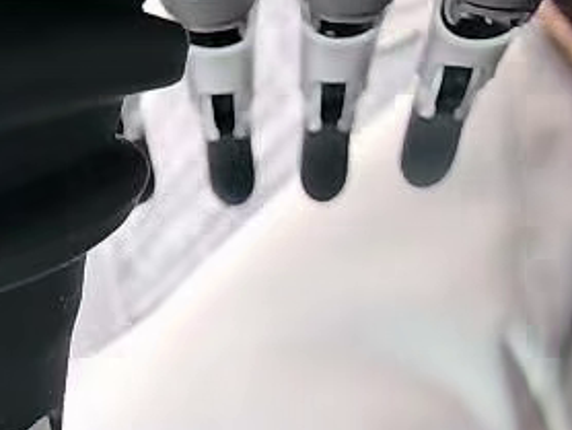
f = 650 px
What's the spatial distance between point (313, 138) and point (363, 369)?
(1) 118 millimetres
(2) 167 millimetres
(2) 167 millimetres
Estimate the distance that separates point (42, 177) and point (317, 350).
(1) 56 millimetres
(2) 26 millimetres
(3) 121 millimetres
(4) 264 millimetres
(4) 264 millimetres
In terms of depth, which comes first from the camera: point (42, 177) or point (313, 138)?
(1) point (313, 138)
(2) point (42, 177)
(2) point (42, 177)
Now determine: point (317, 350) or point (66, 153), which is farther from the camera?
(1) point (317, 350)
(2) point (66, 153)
(1) point (317, 350)
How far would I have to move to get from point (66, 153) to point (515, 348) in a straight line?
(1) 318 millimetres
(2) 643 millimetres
(1) 318 millimetres
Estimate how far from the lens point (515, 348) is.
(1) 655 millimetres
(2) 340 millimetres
(2) 340 millimetres
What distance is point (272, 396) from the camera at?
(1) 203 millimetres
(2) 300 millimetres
(2) 300 millimetres
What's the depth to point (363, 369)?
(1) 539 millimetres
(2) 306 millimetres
(2) 306 millimetres
